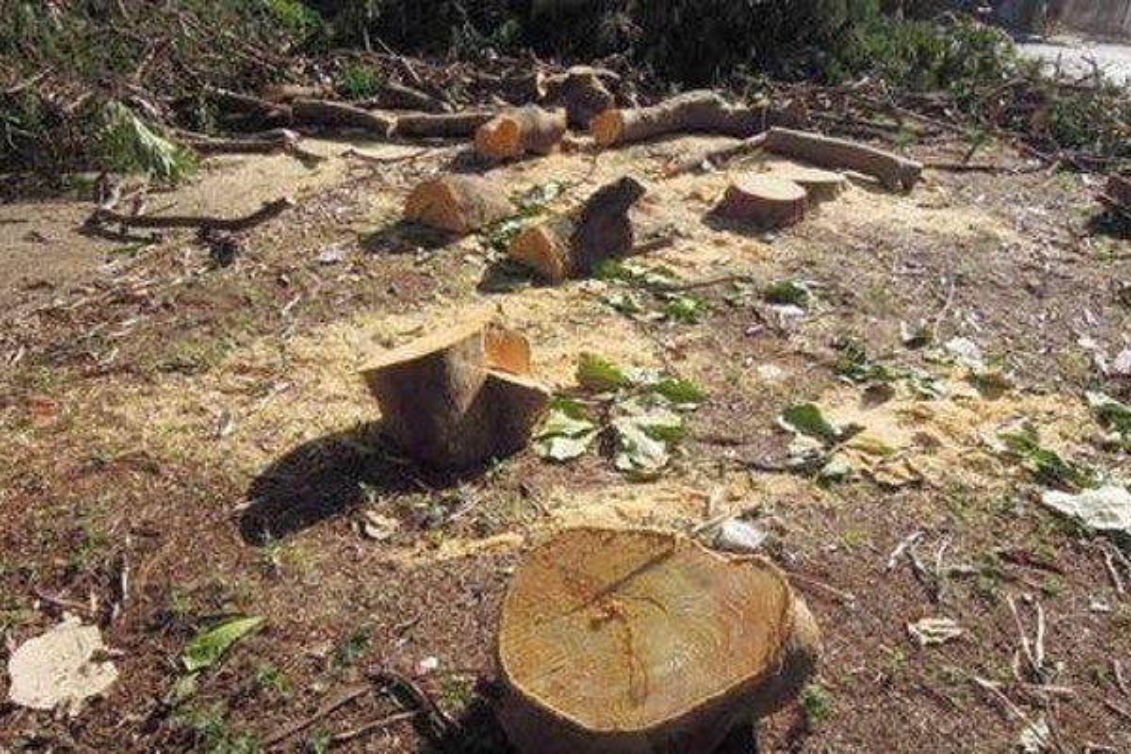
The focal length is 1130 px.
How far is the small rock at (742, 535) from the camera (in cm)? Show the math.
Edge pixels: (715, 531), (765, 541)
Real size ≈ 13.7 cm
Size in the image = √((765 − 715)² + (541 − 531)²) = 51 px
Depth = focal length × real size / size in the image = 1130 × 13.7 / 51 = 303.5 cm
